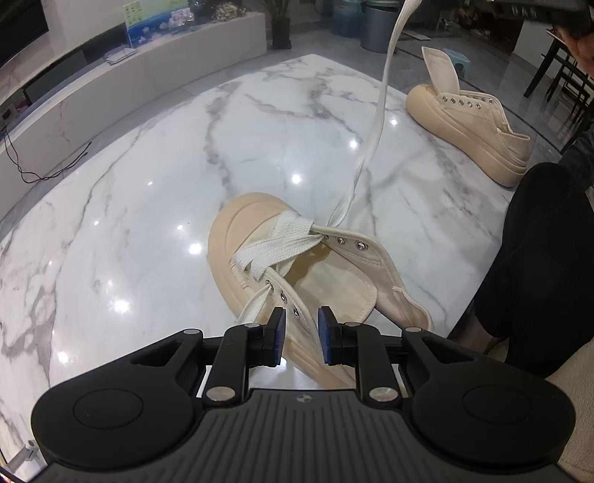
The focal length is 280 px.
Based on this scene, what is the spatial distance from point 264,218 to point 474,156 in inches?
14.37

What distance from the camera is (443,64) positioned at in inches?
14.04

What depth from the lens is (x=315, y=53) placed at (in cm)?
147.9

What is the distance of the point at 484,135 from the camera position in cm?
33.4

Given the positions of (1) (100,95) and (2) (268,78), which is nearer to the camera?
(2) (268,78)

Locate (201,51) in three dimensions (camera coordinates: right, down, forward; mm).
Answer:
(-550, -1073, 1164)

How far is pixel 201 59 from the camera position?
120.5cm

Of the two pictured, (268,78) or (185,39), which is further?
(185,39)

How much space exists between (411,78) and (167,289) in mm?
1735

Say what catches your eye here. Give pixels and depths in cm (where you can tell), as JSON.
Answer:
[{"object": "white lace", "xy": [378, 122]}, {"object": "marble table", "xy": [148, 208], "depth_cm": 32.0}, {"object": "beige platform shoe", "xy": [260, 237], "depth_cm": 22.4}]

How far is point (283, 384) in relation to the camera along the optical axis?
0.729 feet

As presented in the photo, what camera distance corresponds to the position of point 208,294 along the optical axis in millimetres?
265

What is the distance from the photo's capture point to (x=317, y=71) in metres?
0.52

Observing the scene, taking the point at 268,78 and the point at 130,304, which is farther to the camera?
the point at 268,78

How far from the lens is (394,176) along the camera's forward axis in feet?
1.16

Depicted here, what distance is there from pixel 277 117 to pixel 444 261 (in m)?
0.33

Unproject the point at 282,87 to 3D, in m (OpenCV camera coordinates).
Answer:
(-0.038, -0.311, 0.474)

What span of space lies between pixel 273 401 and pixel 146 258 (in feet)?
0.94
